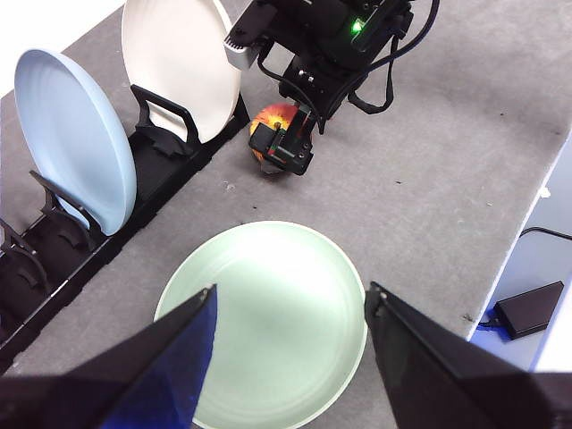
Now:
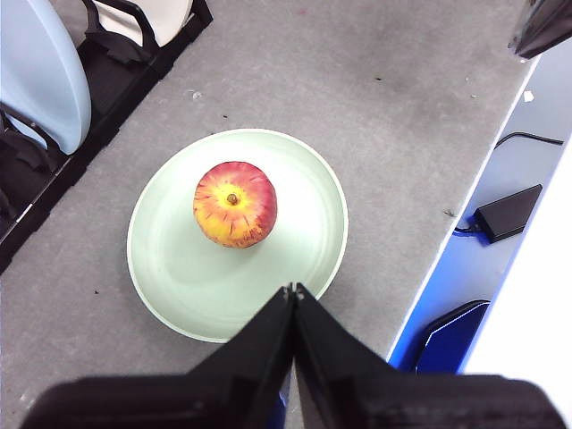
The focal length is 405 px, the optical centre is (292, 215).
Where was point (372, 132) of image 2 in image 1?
[392, 231]
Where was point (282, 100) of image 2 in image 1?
[309, 196]
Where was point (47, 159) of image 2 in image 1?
[88, 238]
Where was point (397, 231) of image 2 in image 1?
hidden
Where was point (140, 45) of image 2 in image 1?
[184, 140]
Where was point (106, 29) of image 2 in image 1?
[155, 124]
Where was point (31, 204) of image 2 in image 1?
[67, 280]
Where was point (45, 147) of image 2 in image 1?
[87, 227]
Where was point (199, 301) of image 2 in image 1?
[216, 391]
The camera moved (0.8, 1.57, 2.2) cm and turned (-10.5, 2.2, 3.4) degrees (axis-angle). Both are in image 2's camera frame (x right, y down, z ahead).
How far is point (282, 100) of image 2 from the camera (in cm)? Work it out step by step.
Same point in image 1: (309, 196)
Lens distortion: small
Without the rotation = (309, 196) rotated by (10.5, -2.2, -3.4) degrees = (290, 120)
Disparity in y = 120 - 100 = 20 px
Pixels from centre = 120 - 215 = -95 px
Depth = (focal length · move down - pixels from centre · move ahead) / disparity = (405 · 1.57 - (-95) · 2.2) / 20 = (635.85 - (-209)) / 20 = 844.85 / 20 = 42.2 cm
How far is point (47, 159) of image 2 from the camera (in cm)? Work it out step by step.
Same point in image 1: (88, 238)
Lens distortion: small
Without the rotation = (88, 238) rotated by (10.5, -2.2, -3.4) degrees = (67, 176)
Disparity in x = 67 - 47 = 20 px
Pixels from centre = 67 - 292 = -225 px
Depth = (focal length · move right - pixels from centre · move ahead) / disparity = (405 · 0.8 - (-225) · 2.2) / 20 = (324 - (-495)) / 20 = 819 / 20 = 41.0 cm
